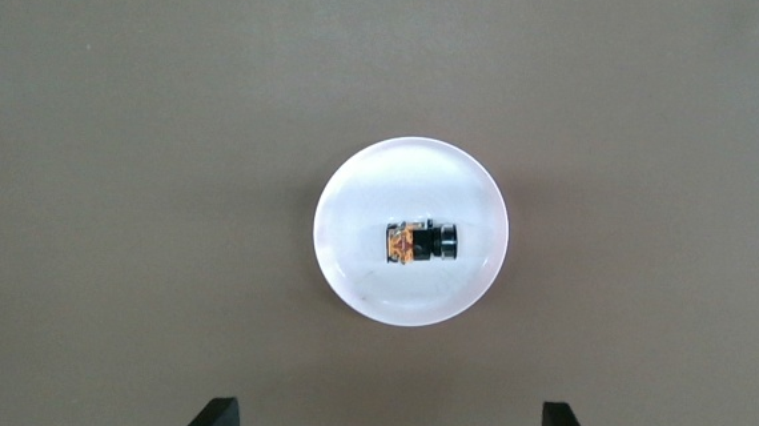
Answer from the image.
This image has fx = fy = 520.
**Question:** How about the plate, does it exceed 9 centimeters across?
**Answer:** yes

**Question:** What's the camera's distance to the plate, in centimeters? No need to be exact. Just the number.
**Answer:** 49

